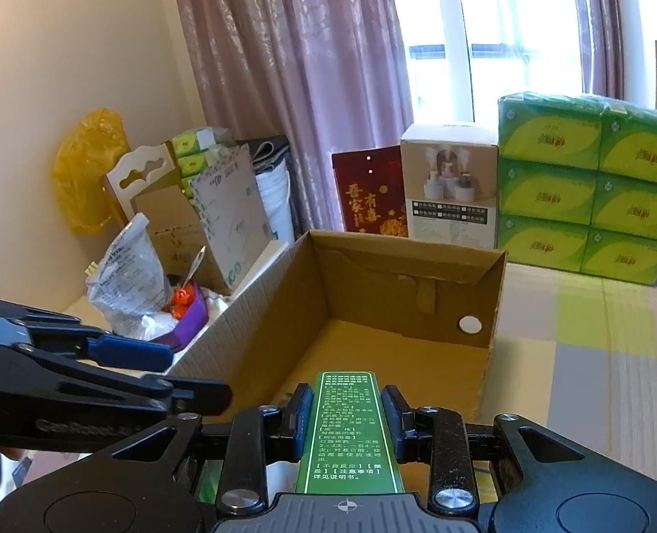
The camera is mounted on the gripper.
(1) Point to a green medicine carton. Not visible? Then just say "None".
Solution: (353, 432)
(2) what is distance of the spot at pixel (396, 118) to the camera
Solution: approx. 136.4cm
